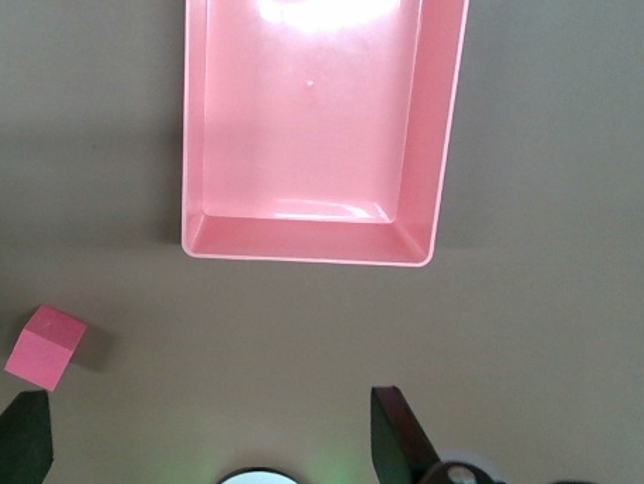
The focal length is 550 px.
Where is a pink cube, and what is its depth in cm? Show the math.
Pixel: (51, 336)
Endpoints: (20, 334), (69, 359)
Size in the image = √((69 − 20)² + (359 − 334)²) = 55 px
Physical size ≈ 6.0 cm
Depth = focal length × physical size ÷ size in the image = 550 × 6.0 ÷ 55 = 60.0 cm
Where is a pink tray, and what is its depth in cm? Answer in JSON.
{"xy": [326, 0], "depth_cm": 55.3}
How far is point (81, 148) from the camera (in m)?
0.601
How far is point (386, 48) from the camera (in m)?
0.566
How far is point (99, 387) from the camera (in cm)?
68.5
